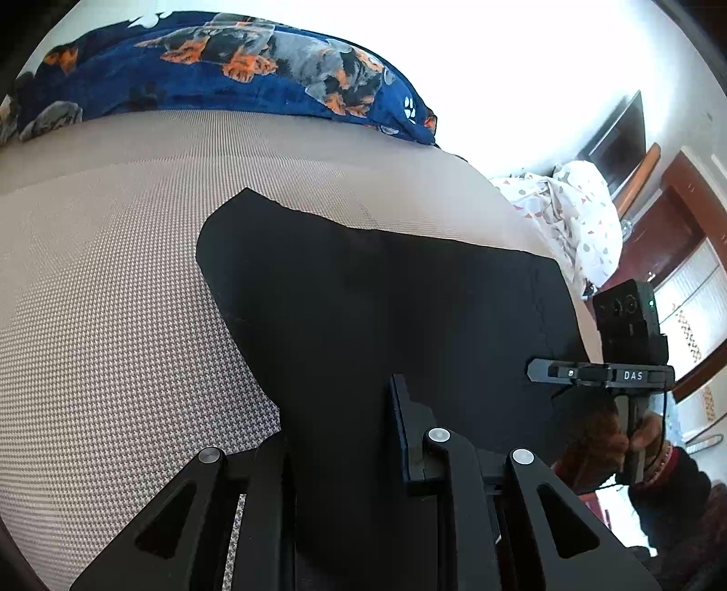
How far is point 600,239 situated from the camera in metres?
0.78

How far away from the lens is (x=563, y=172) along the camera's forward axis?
2.911 feet

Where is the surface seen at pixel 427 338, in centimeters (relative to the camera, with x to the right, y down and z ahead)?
(4.1, 2.1, 17.9)

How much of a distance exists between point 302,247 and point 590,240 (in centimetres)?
110.8

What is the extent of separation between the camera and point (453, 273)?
0.22 metres

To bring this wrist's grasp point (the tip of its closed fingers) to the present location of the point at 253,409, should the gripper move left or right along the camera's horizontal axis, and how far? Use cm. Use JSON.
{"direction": "left", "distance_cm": 5.3}

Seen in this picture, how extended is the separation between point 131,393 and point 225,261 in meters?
0.08

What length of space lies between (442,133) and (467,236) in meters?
0.57

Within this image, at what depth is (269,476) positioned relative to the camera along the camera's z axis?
0.203ft

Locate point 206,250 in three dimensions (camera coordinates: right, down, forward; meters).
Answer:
(-0.082, -0.029, 0.125)

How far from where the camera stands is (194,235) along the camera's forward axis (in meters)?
0.17

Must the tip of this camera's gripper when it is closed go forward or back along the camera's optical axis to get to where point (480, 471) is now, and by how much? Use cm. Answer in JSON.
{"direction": "back", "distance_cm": 6.7}

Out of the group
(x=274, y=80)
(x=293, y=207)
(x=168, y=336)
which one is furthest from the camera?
(x=274, y=80)

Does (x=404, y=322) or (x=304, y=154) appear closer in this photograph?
(x=404, y=322)

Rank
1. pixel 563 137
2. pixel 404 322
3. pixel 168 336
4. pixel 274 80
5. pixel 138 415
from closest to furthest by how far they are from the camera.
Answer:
pixel 138 415, pixel 168 336, pixel 404 322, pixel 274 80, pixel 563 137

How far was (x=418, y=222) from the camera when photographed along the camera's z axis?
12.28 inches

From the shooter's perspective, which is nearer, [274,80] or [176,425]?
[176,425]

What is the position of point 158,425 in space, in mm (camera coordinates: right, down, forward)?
(-92, 53, 91)

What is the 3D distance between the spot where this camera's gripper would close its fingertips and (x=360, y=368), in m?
0.008

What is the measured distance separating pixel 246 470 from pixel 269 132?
0.39 metres

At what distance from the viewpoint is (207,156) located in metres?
0.23

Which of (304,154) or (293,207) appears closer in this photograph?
(293,207)

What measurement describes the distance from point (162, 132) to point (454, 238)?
0.40m

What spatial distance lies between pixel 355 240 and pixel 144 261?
14.5 centimetres

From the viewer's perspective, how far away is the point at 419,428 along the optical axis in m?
0.09

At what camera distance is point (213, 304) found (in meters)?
0.14

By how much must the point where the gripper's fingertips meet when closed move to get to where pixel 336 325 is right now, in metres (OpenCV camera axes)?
(-0.015, -0.025, 0.016)
